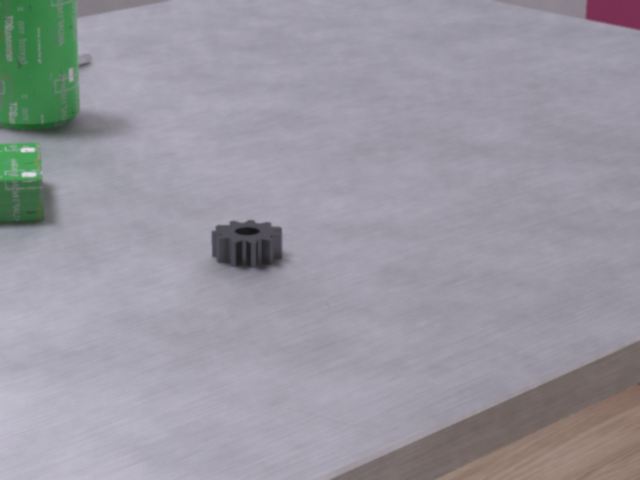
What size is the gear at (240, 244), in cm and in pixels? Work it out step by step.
Real size: about 4.3 cm
Endpoints: (212, 244), (282, 244)
Size in pixels = 282 - 212 = 70 px
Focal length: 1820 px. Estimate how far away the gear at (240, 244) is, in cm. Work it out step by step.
Distance from the camera = focal length * real size / size in pixels = 1820 * 4.3 / 70 = 111.8 cm
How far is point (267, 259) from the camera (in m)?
1.120
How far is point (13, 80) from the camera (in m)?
1.380
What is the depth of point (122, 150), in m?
1.348
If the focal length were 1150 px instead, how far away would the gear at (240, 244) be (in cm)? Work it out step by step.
Distance from the camera = focal length * real size / size in pixels = 1150 * 4.3 / 70 = 70.6 cm
